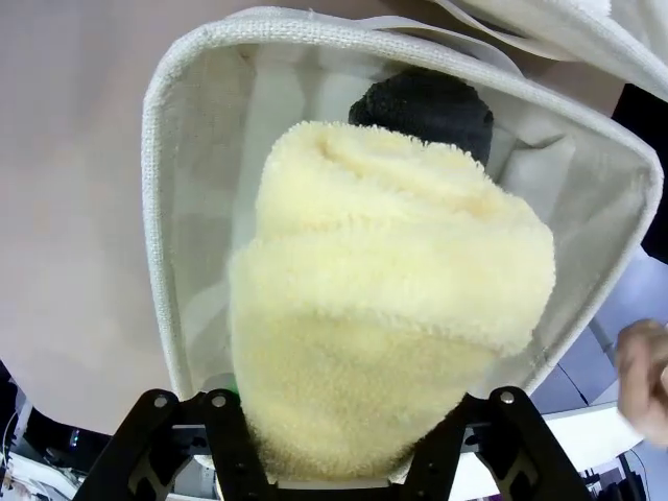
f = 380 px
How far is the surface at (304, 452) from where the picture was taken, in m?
About 0.09 m.
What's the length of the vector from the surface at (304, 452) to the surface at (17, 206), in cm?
Approximately 30 cm.
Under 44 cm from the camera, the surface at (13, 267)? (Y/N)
Y.
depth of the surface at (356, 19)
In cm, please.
It's about 18 cm away.
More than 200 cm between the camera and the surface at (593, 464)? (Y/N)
N.
